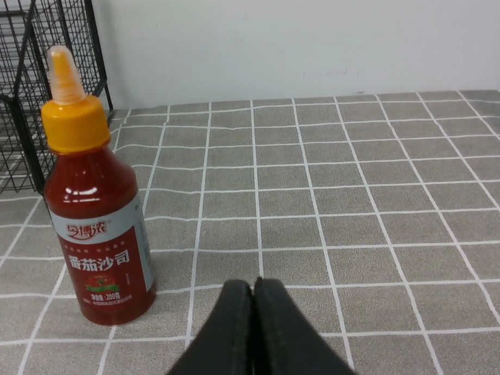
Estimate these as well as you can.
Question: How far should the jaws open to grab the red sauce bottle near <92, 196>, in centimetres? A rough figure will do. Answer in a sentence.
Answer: The width across the red sauce bottle near <92, 196> works out to 5 centimetres.

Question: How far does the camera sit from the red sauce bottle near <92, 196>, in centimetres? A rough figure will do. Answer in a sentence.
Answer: The red sauce bottle near <92, 196> has a depth from the camera of 27 centimetres.

